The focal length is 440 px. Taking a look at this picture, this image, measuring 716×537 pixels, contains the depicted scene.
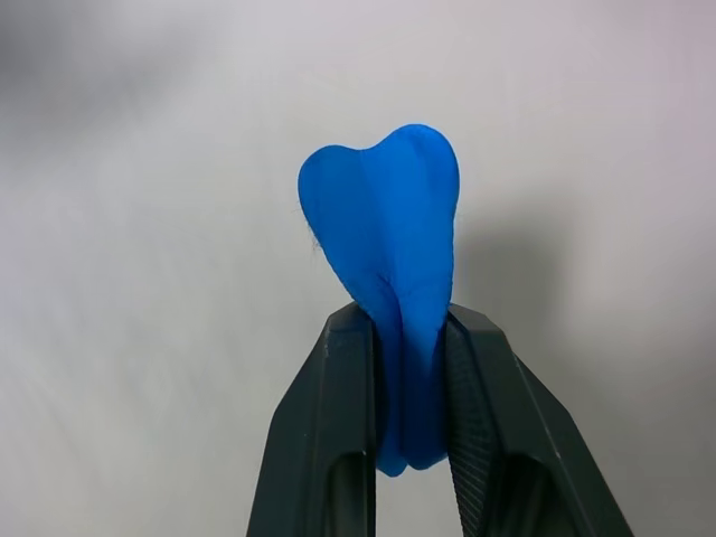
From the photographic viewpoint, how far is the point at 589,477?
0.193ft

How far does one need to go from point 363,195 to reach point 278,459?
2.05 inches

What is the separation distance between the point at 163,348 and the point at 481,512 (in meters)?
0.13

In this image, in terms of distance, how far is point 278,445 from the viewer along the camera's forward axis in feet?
0.20

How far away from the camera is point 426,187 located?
3.50 inches

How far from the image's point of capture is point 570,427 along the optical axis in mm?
64

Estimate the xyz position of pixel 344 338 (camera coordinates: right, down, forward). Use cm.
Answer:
(-0.1, 1.2, 7.5)

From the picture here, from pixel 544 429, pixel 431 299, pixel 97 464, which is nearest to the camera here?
pixel 544 429

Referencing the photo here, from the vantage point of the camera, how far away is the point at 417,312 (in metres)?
0.08

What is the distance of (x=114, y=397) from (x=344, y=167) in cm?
12.2

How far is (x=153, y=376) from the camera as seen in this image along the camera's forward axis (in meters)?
0.15

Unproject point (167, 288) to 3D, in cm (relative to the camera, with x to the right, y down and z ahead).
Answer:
(-6.8, 0.7, 16.3)

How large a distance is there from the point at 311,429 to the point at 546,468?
1.28 inches

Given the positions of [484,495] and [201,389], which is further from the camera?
[201,389]

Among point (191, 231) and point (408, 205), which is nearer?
point (408, 205)

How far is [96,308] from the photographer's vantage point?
0.16 metres

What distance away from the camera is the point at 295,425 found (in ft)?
0.21

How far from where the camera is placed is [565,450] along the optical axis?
61mm

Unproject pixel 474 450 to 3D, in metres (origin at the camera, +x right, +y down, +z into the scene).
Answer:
(0.019, 0.028, 0.067)

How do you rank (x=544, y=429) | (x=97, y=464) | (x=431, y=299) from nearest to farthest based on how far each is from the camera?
(x=544, y=429), (x=431, y=299), (x=97, y=464)

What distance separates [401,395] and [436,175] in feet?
0.14

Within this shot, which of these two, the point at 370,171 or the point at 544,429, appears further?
the point at 370,171
